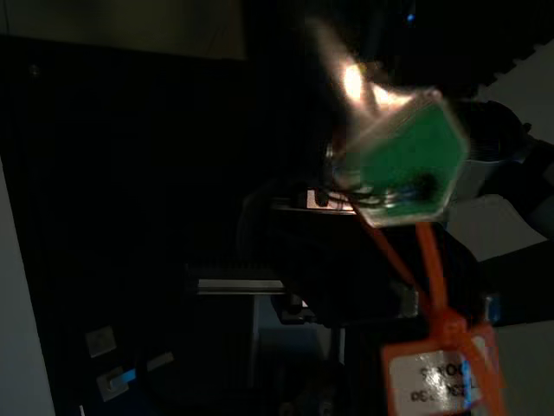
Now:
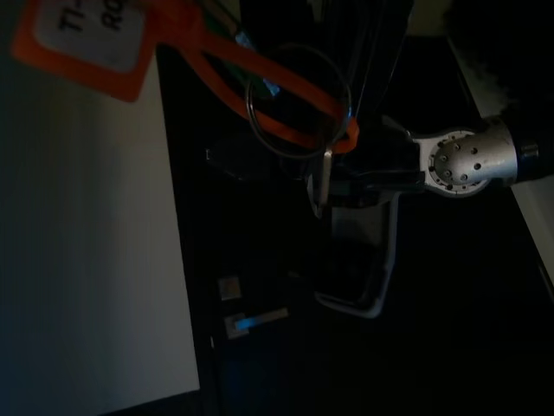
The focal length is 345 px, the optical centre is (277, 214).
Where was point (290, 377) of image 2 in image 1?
out of view
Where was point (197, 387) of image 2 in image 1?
out of view
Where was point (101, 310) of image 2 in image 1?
out of view
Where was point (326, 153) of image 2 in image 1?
moved
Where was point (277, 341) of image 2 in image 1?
[163, 389]
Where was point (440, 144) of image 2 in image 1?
moved
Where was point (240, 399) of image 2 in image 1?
out of view
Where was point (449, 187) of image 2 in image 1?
moved
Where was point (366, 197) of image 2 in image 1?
moved
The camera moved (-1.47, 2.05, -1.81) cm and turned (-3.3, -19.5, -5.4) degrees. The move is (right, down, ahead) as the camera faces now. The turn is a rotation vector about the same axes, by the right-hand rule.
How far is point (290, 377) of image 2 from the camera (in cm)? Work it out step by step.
Match in image 1: out of view, so can't triangulate
Depth ≈ 83.0 cm
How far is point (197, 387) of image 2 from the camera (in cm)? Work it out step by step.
Match in image 1: out of view, so can't triangulate
Depth ≈ 80.0 cm
